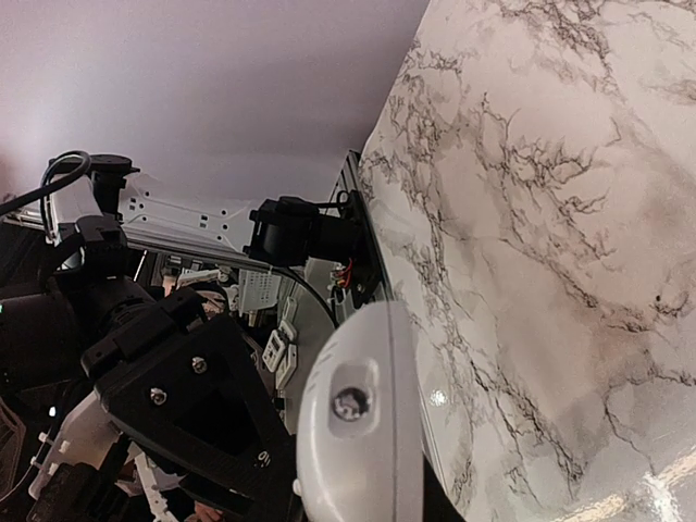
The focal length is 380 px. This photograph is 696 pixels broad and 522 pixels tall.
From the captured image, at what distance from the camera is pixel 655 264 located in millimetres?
137

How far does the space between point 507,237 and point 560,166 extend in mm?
65

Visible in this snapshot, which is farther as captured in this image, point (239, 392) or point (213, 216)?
point (213, 216)

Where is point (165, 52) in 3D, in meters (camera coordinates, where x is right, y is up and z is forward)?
(-0.276, 0.327, 0.491)

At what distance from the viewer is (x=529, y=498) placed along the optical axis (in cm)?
17.4

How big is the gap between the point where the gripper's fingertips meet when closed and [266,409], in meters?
0.045

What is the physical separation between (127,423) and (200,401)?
3.1 cm

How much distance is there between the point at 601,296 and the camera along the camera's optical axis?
0.547 ft

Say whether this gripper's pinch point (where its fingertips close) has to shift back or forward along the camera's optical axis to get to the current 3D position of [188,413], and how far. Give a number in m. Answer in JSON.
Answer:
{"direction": "forward", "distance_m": 0.036}

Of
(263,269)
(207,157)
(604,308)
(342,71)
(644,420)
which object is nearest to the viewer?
(644,420)

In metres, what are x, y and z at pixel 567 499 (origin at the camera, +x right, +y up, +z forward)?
(0.125, -0.132, 0.149)

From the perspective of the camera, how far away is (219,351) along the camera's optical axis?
0.140 meters

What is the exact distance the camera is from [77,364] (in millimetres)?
171

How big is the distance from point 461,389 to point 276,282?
866 millimetres

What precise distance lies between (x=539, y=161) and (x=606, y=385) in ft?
0.500

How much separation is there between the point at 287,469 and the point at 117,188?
1.526 ft

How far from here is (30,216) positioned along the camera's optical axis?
0.633 meters

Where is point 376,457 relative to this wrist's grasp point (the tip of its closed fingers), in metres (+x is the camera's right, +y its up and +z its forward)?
(0.003, 0.024, -0.047)

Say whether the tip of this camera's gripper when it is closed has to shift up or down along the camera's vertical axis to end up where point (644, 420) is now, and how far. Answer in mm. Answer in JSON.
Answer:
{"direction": "down", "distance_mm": 25}

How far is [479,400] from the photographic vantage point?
9.58 inches

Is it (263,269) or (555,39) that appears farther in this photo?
(263,269)

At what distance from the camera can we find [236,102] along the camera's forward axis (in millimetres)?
571

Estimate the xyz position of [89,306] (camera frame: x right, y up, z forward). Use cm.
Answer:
(-15.6, -3.0, 19.7)

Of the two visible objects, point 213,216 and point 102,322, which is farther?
point 213,216

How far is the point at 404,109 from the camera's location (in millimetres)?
466

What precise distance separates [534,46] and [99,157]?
516mm

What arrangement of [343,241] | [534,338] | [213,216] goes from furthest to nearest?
[343,241], [213,216], [534,338]
